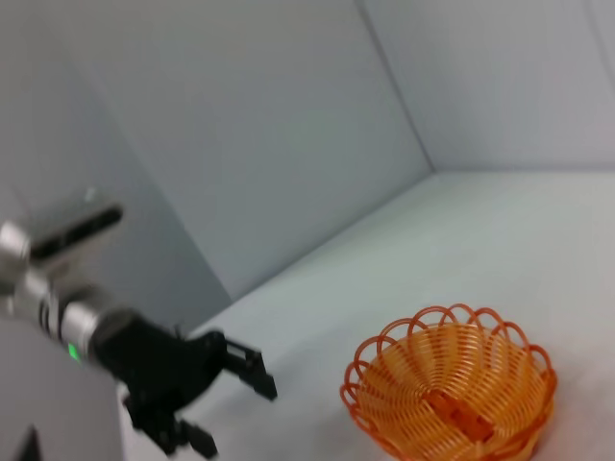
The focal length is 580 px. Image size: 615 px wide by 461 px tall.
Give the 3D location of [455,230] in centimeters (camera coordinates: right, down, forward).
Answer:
(16.7, -0.2, 68.4)

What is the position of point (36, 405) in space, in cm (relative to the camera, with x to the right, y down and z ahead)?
(-45.4, 28.5, 96.1)

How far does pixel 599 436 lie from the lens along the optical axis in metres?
0.319

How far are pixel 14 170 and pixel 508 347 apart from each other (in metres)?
0.794

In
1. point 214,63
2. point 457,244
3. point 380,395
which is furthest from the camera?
point 214,63

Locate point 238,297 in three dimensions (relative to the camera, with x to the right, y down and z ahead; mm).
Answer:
(-112, 98, 870)

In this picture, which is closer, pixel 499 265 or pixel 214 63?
pixel 499 265

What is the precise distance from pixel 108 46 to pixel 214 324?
39.7cm

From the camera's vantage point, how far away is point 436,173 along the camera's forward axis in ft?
3.109

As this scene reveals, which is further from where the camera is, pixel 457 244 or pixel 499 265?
pixel 457 244

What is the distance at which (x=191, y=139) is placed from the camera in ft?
2.683

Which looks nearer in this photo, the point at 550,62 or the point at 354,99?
the point at 550,62

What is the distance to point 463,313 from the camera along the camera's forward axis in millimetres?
505

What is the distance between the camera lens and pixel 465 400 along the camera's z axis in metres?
0.390

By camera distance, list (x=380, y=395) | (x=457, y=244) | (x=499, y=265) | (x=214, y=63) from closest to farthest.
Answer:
1. (x=380, y=395)
2. (x=499, y=265)
3. (x=457, y=244)
4. (x=214, y=63)

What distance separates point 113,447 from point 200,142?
562 millimetres

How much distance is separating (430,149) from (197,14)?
40.1 centimetres

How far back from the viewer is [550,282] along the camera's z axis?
483 mm

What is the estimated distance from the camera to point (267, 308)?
2.507ft

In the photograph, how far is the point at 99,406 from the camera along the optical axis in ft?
3.274

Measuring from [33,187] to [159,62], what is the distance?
0.299 m

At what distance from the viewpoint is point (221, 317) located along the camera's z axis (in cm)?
82.8

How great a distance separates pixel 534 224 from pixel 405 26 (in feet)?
1.202
